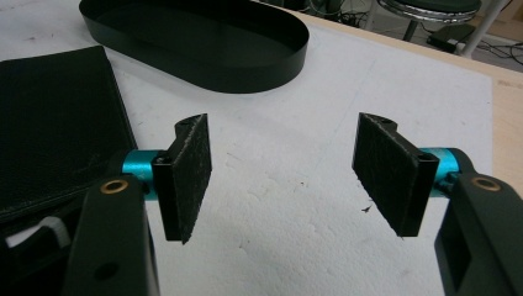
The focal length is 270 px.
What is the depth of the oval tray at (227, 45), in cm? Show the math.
True size ≈ 22.6 cm
Edge pixels: (109, 46), (305, 46)
Size in the image = 305 - 109 = 196 px
Depth = focal length · true size / size in the image = 270 · 22.6 / 196 = 31.1 cm
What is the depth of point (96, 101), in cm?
21.9
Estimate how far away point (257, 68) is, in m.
0.245
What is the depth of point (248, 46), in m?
0.329
